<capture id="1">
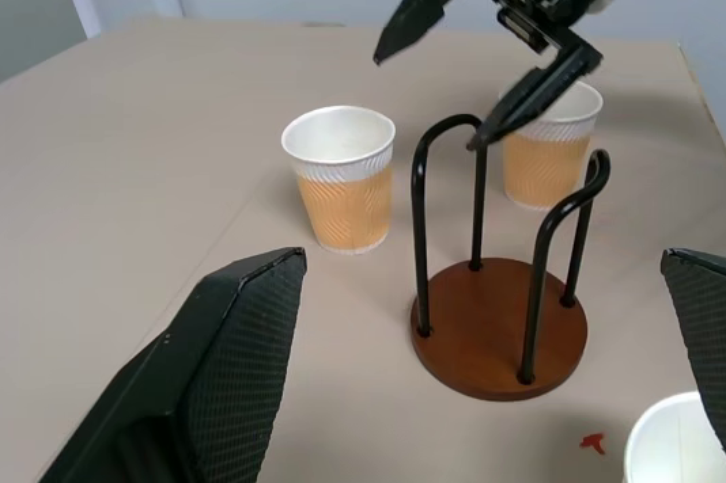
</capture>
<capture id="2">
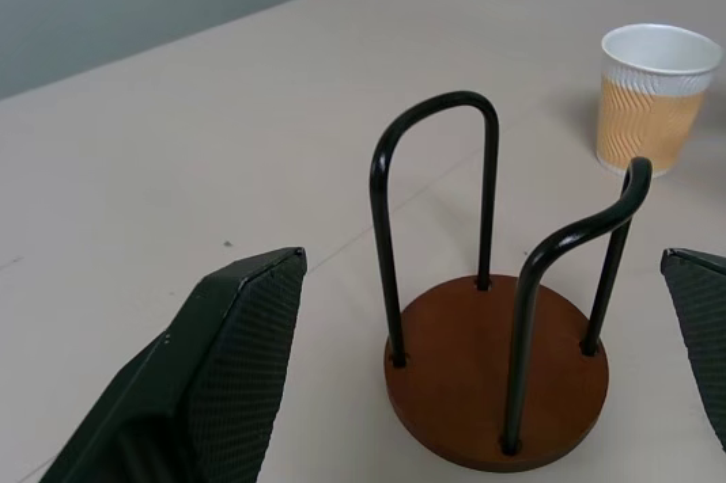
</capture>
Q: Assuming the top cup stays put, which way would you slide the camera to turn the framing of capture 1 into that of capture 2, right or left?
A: left
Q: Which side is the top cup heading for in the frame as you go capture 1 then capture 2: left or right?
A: right
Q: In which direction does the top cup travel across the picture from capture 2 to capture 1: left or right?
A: left
